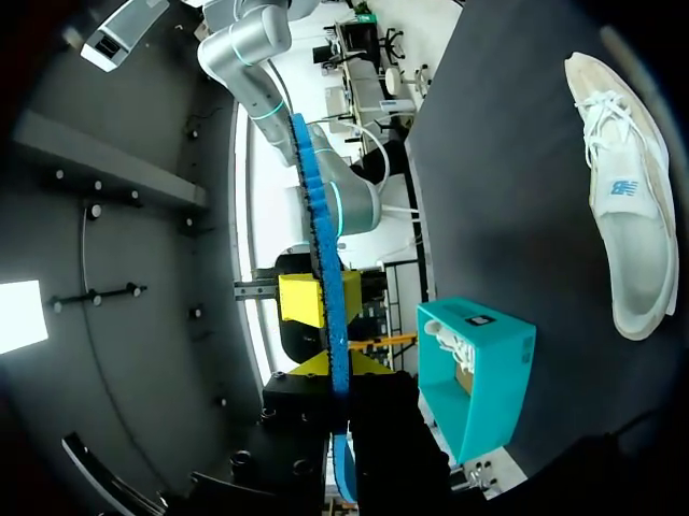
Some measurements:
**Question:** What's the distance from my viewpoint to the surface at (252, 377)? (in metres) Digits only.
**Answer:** 3.00

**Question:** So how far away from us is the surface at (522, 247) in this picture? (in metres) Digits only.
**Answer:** 0.32

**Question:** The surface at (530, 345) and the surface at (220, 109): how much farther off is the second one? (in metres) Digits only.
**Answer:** 2.62

